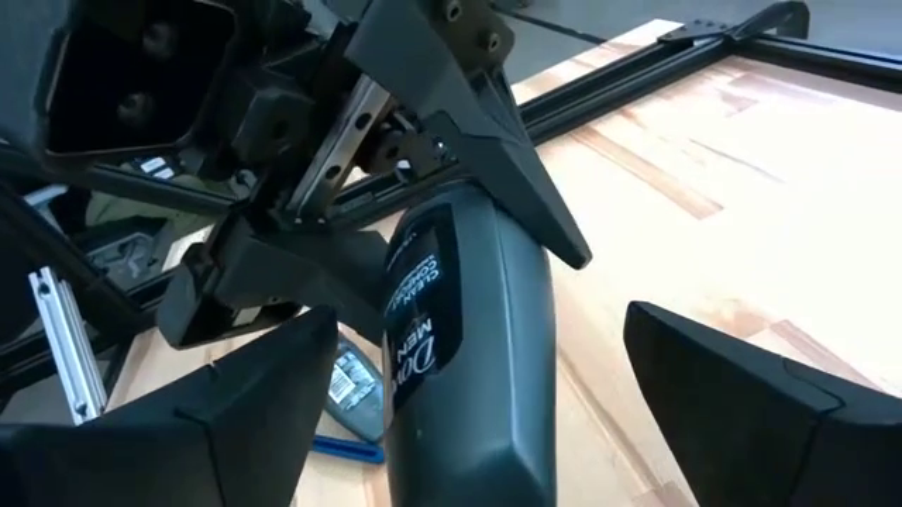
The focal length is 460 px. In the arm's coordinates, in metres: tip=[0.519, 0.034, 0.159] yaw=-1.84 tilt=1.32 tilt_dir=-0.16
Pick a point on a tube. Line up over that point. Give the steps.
Tube: pixel (472, 338)
Spot straight below the gripper: (492, 328)
Gap right in the picture ≈ 0.004 m
Gap up in the picture ≈ -0.026 m
Picture right, in the arm's axes = (cos(yaw), sin(yaw)) = (cos(-1.84), sin(-1.84)) = (-0.266, -0.964)
Picture up, in the arm's axes = (-sin(yaw), cos(yaw)) = (0.964, -0.266)
Move = gap right · picture right + gap up · picture up = 0.004 · (-0.266, -0.964) + (-0.026) · (0.964, -0.266) = (-0.026, 0.003) m
Goal = tip + move = (0.519, 0.034) + (-0.026, 0.003) = (0.493, 0.037) m
Length of the move = √((-0.026)² + 0.003²) = 0.026 m
Lined up already (within 0.02 m)? 0.026 ≥ 0.02, so no
